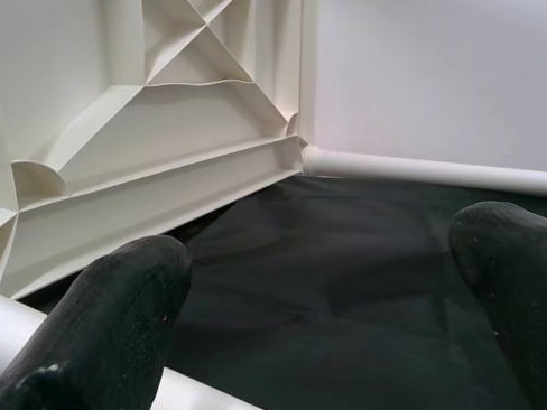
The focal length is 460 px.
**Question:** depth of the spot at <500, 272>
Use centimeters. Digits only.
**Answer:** 8.0

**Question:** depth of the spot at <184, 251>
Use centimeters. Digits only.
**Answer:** 9.5

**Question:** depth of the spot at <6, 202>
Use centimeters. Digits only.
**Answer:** 25.2

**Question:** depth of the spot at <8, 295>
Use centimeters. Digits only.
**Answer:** 25.7

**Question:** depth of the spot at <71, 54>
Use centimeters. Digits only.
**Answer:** 29.0

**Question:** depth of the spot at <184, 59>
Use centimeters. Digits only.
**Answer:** 35.9

